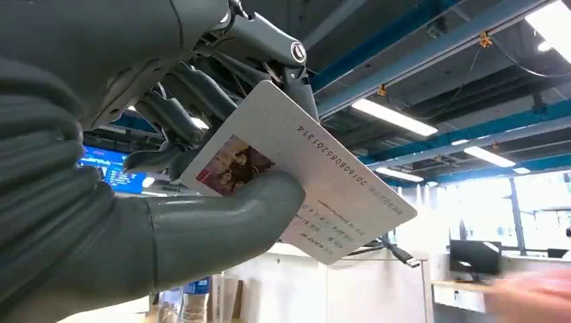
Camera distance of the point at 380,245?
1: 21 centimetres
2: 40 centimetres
2
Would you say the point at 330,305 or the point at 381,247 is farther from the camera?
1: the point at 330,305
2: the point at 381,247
2
